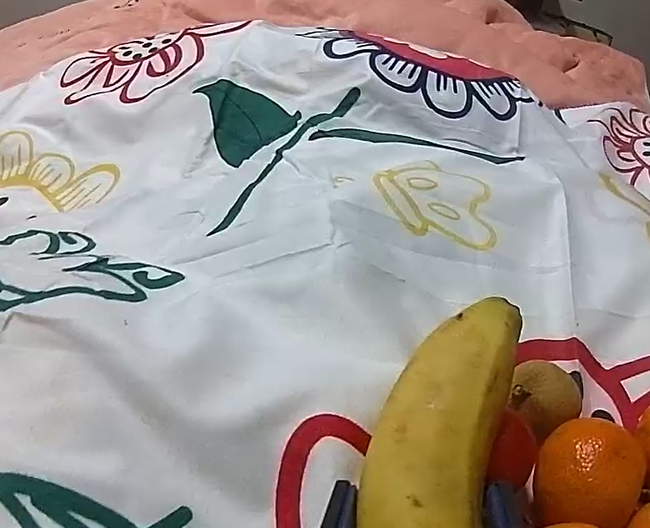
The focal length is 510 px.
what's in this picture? some fruit, including a banana and oranges, in front of a white cloth with colourful flowers and a butterfly drawn on it.
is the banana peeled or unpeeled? unpeeled
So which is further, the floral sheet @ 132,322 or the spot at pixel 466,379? The floral sheet @ 132,322
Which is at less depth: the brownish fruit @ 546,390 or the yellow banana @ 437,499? The yellow banana
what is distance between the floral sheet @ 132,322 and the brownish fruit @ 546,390 13.6 centimetres
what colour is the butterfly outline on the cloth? yellow
